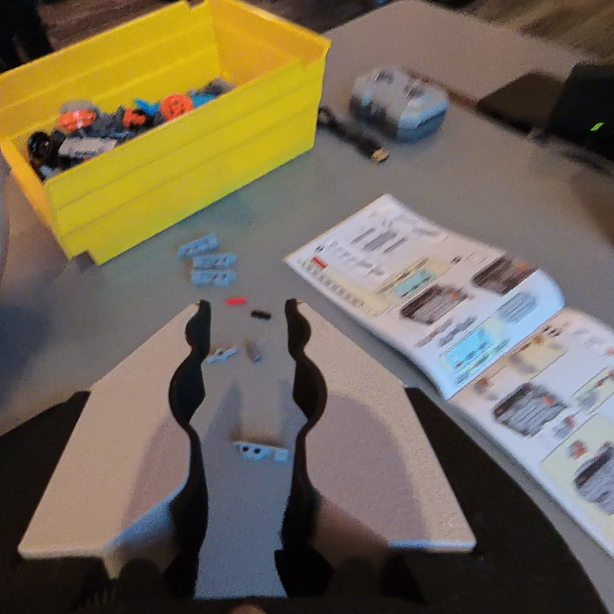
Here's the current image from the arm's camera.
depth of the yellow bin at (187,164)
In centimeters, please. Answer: 37.6
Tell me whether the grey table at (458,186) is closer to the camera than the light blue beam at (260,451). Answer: no
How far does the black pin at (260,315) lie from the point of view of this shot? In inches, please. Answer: 13.4
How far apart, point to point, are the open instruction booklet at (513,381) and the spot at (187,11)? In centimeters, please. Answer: 51.1
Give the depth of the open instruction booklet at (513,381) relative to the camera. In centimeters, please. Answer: 30.1
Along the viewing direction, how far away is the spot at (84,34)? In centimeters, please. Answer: 250.6
